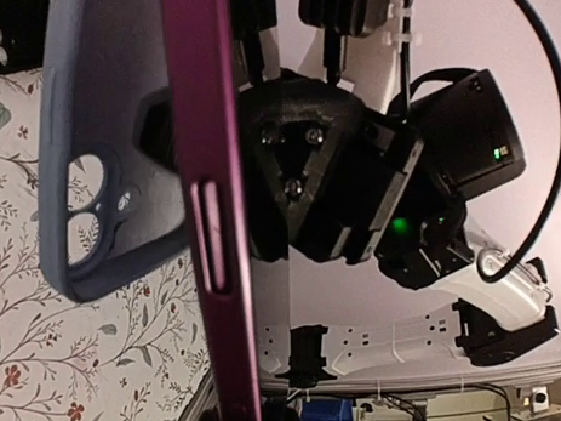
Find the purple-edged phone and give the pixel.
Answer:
[213,210]

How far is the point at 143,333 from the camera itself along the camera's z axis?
0.388 m

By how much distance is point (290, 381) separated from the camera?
561 mm

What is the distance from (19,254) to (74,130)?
22.4cm

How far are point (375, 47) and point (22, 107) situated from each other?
0.257 m

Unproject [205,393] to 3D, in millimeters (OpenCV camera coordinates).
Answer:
(-96, 240, 499)

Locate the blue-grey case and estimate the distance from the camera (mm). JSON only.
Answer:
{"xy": [98, 87], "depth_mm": 87}

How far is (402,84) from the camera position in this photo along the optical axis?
179 mm

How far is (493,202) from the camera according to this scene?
0.673 metres

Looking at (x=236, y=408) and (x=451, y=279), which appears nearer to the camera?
(x=236, y=408)

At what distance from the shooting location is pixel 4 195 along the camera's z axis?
0.799ft

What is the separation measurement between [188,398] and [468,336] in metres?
0.341

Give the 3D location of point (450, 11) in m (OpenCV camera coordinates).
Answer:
(0.283, -0.324, 0.589)

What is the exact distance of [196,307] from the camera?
509 millimetres

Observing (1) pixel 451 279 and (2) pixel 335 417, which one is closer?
(1) pixel 451 279

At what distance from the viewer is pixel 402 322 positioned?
0.506 metres

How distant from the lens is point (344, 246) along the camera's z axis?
0.542ft

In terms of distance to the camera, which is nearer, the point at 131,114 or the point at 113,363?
the point at 131,114

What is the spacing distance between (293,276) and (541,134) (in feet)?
1.759
